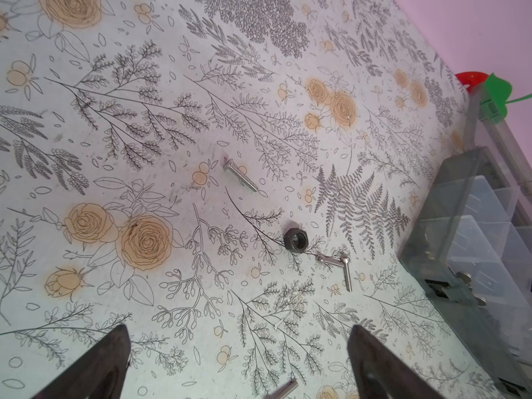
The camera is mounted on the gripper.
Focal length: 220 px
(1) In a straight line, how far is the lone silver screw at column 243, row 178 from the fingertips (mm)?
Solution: 133 millimeters from the fingertips.
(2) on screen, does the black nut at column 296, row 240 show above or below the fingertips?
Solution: The black nut at column 296, row 240 appears above the fingertips in the photo.
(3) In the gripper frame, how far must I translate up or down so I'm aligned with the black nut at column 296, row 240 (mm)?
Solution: You'd move 41 millimeters down.
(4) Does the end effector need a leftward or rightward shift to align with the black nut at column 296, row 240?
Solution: That's right.
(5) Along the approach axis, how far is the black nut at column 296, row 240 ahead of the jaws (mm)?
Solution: Still 122 millimeters.
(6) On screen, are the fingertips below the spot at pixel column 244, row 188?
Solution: Yes.
